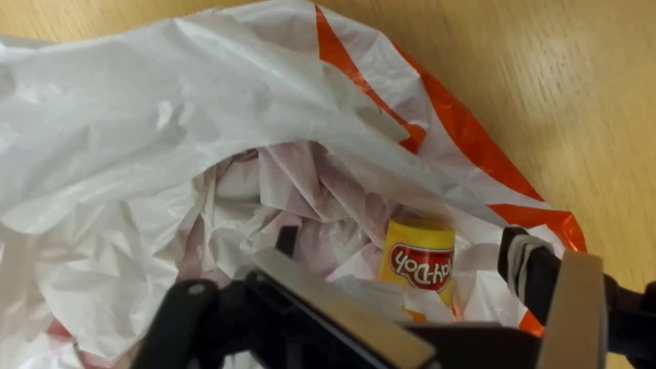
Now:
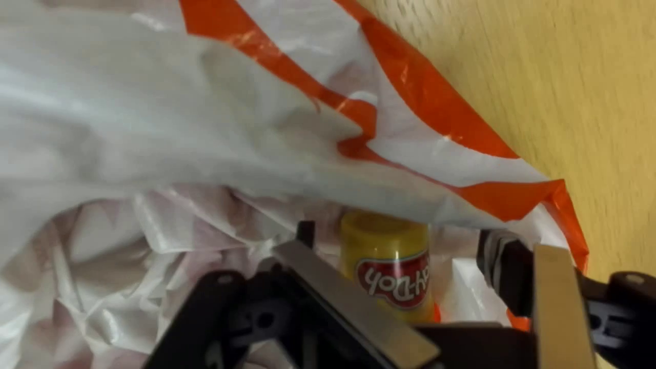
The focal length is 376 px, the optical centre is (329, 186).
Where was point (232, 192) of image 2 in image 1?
[320, 178]
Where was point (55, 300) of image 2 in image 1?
[199, 214]
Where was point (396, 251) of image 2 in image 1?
[427, 243]
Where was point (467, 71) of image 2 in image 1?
[507, 132]
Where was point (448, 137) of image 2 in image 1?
[480, 168]
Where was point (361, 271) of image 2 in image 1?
[394, 252]
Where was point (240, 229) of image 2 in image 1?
[318, 203]
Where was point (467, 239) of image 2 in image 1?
[490, 263]
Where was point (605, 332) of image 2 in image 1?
on the gripper
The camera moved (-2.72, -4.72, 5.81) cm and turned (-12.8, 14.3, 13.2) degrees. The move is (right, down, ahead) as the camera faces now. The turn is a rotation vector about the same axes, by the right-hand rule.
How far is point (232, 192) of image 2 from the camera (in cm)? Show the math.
Match in image 1: (320, 178)
Lens distortion: small
Without the rotation = (320, 178) rotated by (12.8, -14.3, -13.2) degrees = (210, 104)
Disparity in y = 104 − 192 = -88 px
Pixels from centre = 104 − 186 = -82 px
Depth = (focal length × move down − pixels from centre × move ahead) / disparity = (376 × (-4.72) − (-82) × 5.81) / (-88) = (-1774.72 − (-476.42)) / (-88) = -1298.3 / (-88) = 14.8 cm
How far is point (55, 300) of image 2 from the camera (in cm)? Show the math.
Match in image 1: (199, 214)
Lens distortion: small
Without the rotation = (199, 214) rotated by (12.8, -14.3, -13.2) degrees = (84, 173)
Disparity in y = 173 − 300 = -127 px
Pixels from centre = 173 − 186 = -13 px
Depth = (focal length × move down − pixels from centre × move ahead) / disparity = (376 × (-4.72) − (-13) × 5.81) / (-127) = (-1774.72 − (-75.53)) / (-127) = -1699.19 / (-127) = 13.4 cm
